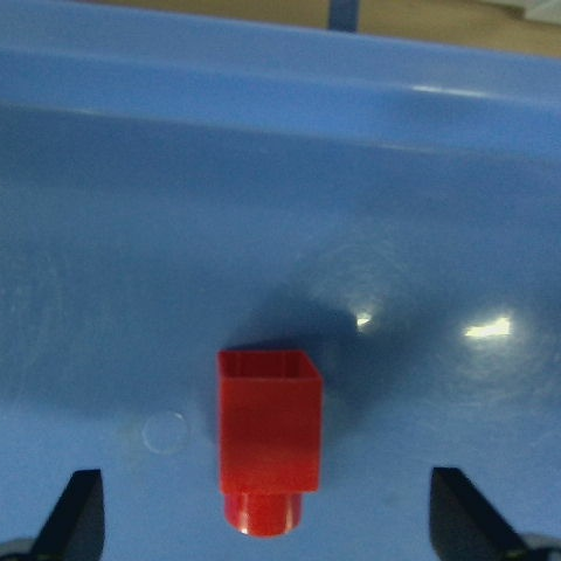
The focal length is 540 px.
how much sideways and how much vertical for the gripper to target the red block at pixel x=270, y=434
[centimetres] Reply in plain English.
0.1 cm right and 1.2 cm up, roughly.
